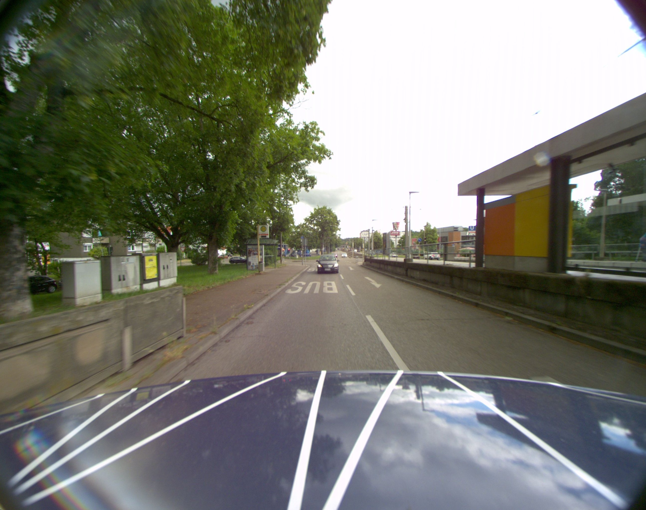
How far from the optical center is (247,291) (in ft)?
32.2

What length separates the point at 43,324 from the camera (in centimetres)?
442

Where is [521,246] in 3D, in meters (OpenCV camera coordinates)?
(4.80, -0.26, 5.53)

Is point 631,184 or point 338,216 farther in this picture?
point 338,216

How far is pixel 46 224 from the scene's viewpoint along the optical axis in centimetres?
402

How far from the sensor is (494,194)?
6995 mm

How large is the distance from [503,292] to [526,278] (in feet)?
2.29

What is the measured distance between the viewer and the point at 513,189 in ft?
20.7

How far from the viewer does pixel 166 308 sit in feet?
11.9

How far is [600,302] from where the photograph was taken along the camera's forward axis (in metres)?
3.67

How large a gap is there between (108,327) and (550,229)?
25.0 feet

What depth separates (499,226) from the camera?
20.4 ft

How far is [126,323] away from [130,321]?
0.06m

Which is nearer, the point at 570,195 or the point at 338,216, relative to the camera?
the point at 570,195

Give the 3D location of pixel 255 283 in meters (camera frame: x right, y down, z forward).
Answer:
(-3.73, 1.40, 12.24)

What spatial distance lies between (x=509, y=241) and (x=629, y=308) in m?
2.83

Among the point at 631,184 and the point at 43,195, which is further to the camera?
the point at 631,184

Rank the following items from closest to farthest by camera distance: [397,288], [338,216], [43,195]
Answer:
[43,195] → [397,288] → [338,216]

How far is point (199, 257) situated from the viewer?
33313 millimetres

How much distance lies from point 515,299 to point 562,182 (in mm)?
2704

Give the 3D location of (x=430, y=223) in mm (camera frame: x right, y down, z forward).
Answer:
(27467, -8754, 58588)

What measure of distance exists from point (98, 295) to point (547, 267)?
35.8 feet

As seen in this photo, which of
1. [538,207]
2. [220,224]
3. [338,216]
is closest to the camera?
[538,207]
